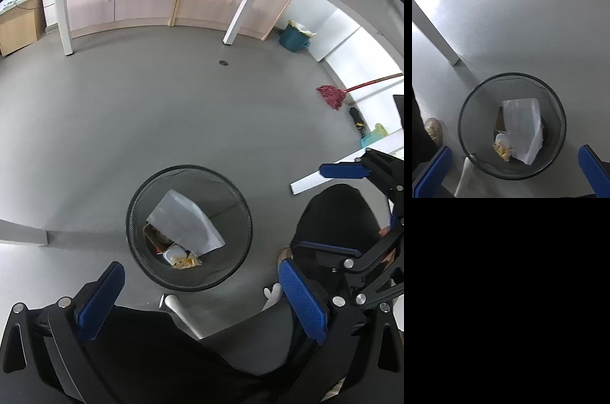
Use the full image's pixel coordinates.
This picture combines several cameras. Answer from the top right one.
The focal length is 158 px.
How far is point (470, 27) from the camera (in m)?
0.81
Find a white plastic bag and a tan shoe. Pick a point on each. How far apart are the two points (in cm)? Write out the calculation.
White plastic bag: pixel (525, 125), depth ≈ 49.3 cm
Tan shoe: pixel (434, 129), depth ≈ 62.5 cm
Gap across the image ≈ 38.7 cm
Depth gap = 62.5 − 49.3 = 13.2 cm
Distance = √(gap across the image² + depth gap²) = √(38.7² + 13.2²) = 40.9 cm
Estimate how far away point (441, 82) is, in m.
0.74
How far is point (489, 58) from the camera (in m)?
0.73
